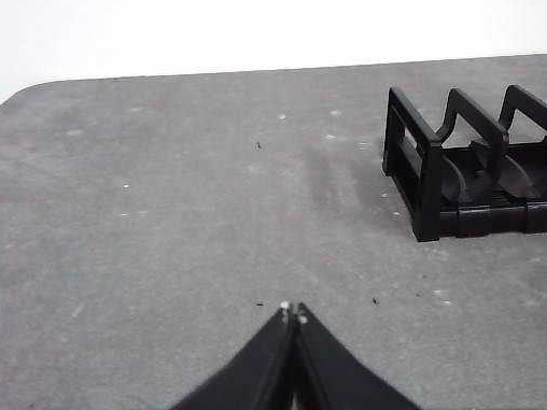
Q: Please tell me whether pixel column 543, row 159 or pixel column 526, row 25 is farther from the camera.
A: pixel column 526, row 25
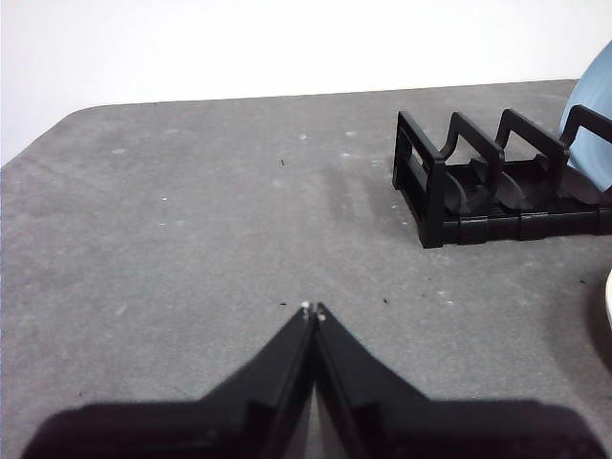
Q: Please tell me whether pixel column 116, row 323 or pixel column 279, row 399 is farther from the camera.
A: pixel column 116, row 323
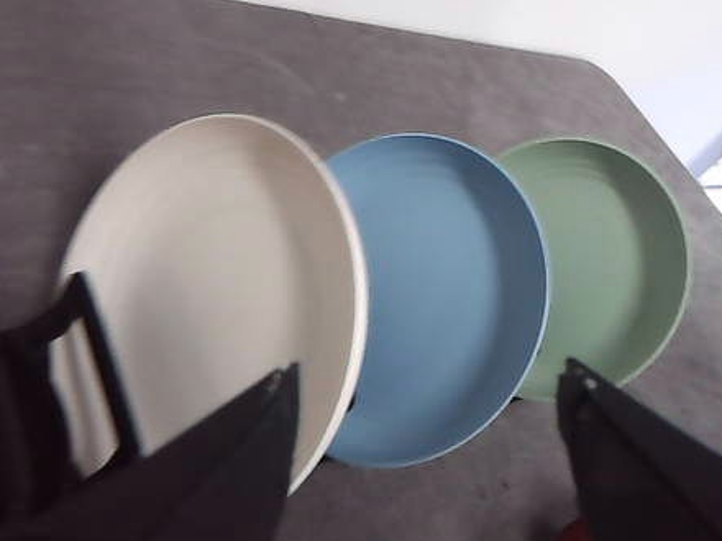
Q: Please tell me whether pixel column 637, row 433 or pixel column 463, row 163 is farther from the camera.
A: pixel column 463, row 163
